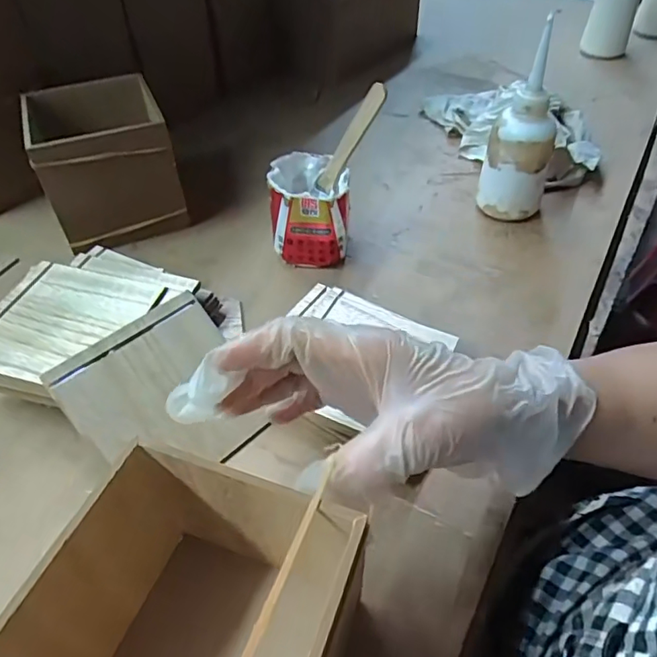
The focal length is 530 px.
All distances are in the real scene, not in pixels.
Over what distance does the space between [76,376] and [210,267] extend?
183 millimetres

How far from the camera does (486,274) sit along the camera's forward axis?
0.470 metres

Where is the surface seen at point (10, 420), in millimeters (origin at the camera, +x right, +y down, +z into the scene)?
(-220, 63, 364)

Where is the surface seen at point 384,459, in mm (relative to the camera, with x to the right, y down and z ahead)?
(23, 54, 218)

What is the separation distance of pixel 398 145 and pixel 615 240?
0.864 feet

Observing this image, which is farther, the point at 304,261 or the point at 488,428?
the point at 304,261

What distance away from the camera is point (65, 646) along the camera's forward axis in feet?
0.739

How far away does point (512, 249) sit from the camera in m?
0.495

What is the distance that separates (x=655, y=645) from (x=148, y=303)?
1.119ft

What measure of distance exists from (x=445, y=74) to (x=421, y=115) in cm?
10.8

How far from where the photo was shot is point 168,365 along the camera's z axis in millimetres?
350

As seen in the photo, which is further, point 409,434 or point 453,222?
point 453,222

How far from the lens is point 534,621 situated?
325 millimetres

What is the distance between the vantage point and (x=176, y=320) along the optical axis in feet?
1.173

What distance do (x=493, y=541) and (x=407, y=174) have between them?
0.402 m

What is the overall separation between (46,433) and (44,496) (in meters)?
0.044

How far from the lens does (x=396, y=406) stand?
23.1 centimetres

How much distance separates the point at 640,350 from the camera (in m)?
0.320

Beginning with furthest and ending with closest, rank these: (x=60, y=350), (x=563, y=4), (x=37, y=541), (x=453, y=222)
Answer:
1. (x=563, y=4)
2. (x=453, y=222)
3. (x=60, y=350)
4. (x=37, y=541)

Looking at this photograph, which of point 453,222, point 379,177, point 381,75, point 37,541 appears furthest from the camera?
point 381,75

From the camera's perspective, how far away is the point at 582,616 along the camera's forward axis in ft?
0.998

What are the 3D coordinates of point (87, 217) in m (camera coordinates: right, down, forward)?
(-0.211, -0.097, 0.459)
